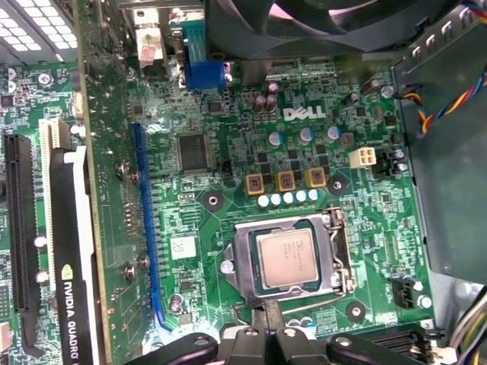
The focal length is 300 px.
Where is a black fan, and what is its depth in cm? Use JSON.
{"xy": [247, 30], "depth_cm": 11.7}
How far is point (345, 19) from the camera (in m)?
0.12
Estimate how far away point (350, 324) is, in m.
0.17
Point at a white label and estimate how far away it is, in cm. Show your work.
Location: (183, 246)
Endpoints: (171, 249), (195, 247)
Span in the image = sqrt((195 - 171)^2 + (249 - 247)^2) = 24 px
Actual span ≈ 1.3 cm
Distance from the camera = focal length * actual span / span in the image = 300 * 1.3 / 24 = 16.2 cm
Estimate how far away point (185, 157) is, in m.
0.17
